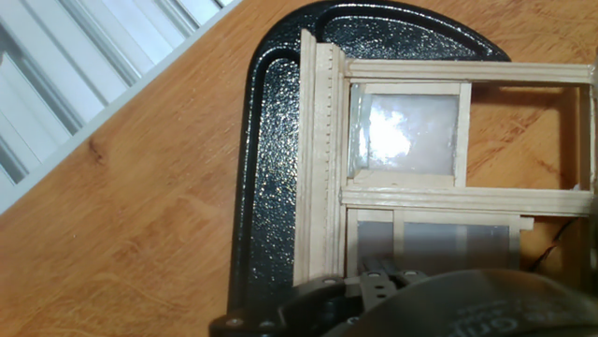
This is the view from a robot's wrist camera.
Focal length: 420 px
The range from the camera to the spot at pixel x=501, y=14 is 24.2 cm.
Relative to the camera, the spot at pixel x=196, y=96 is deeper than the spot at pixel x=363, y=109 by 3.2 cm.
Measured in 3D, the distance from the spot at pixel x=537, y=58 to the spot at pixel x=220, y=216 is 20.0 cm.
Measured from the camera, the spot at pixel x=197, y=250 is 24.2 cm away.
